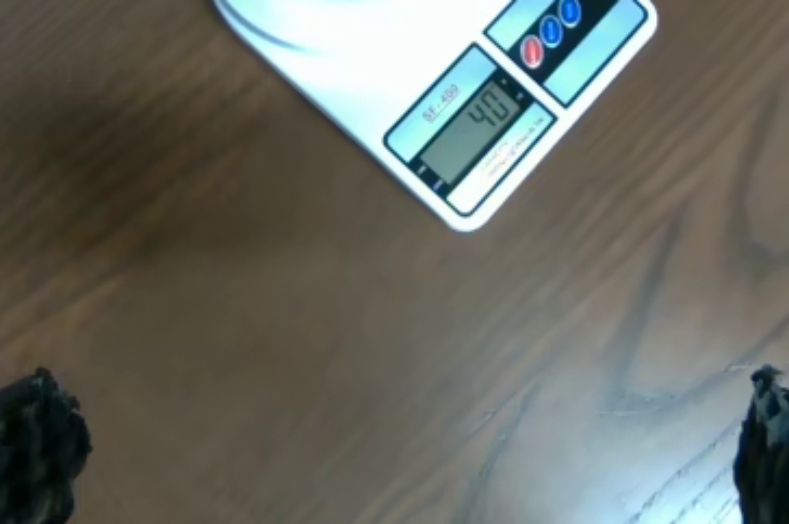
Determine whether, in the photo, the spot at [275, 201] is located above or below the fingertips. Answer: above
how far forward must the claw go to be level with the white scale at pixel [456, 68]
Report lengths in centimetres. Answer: roughly 25.9cm
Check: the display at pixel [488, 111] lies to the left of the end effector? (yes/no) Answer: no
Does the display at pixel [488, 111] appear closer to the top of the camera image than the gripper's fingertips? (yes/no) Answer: yes
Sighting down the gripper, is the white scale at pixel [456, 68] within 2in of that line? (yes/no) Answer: yes
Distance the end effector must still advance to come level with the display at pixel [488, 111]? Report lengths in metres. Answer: roughly 0.249m
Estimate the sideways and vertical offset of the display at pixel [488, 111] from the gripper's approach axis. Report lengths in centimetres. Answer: 3.6cm right, 4.8cm down
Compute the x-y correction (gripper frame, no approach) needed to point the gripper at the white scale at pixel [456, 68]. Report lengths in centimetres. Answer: 2.0cm right, 3.0cm down
